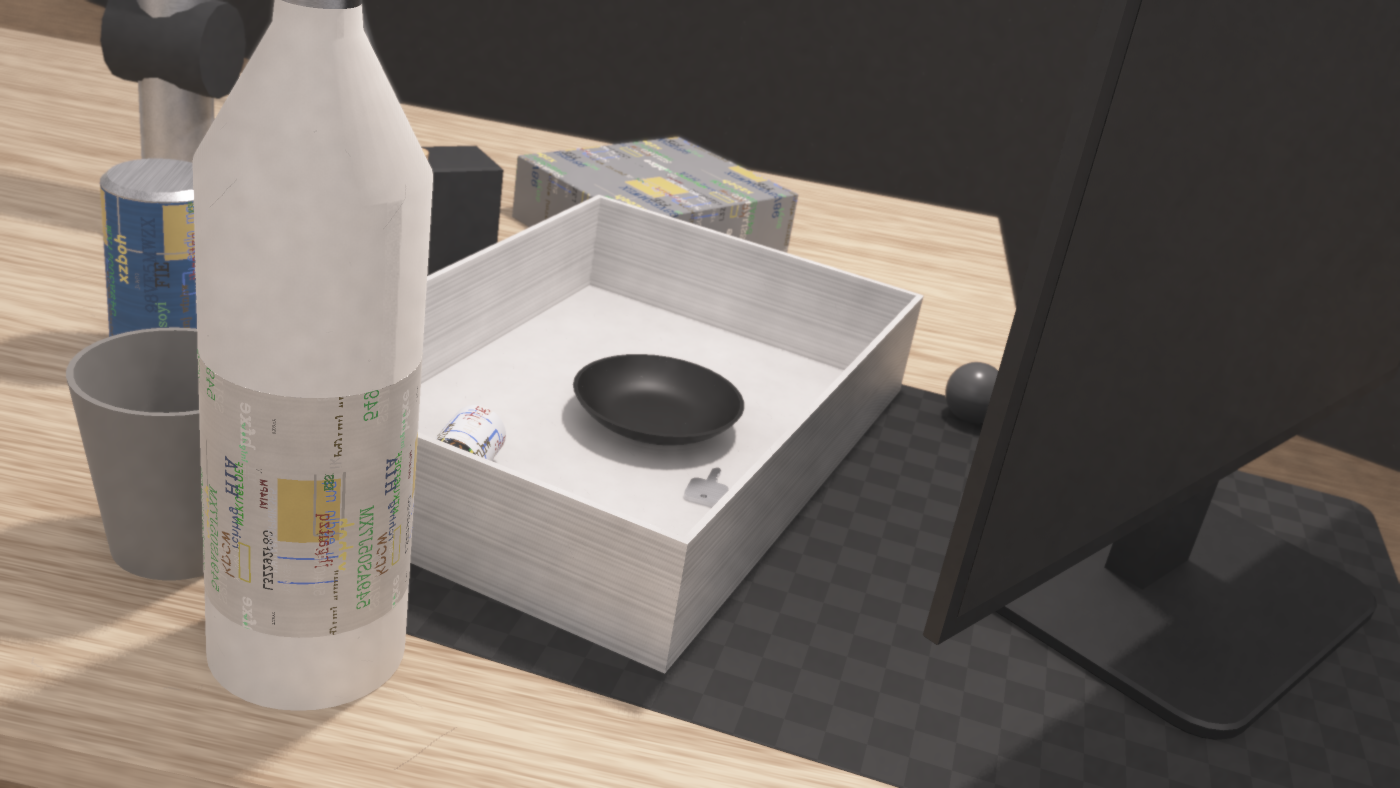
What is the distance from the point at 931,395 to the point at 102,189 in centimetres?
55.8

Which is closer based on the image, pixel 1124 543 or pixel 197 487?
pixel 197 487

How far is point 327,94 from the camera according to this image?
464 mm

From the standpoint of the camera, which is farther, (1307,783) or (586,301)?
(586,301)

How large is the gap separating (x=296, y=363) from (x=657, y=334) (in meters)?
0.48

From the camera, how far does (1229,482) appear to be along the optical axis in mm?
893

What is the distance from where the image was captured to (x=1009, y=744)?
61.9 cm

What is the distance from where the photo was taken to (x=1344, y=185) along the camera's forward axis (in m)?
0.65

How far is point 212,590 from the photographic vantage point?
0.56 metres

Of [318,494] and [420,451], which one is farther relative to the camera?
[420,451]

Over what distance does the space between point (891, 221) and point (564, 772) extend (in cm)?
82.7

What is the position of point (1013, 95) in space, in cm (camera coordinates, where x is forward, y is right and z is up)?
(334.5, 80.1, 76.3)

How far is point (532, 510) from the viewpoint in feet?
2.05

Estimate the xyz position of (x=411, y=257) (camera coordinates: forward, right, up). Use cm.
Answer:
(50.0, -11.0, 5.2)

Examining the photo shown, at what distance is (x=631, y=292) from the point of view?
1.01m

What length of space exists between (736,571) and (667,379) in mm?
216

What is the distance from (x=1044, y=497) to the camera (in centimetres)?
55.5
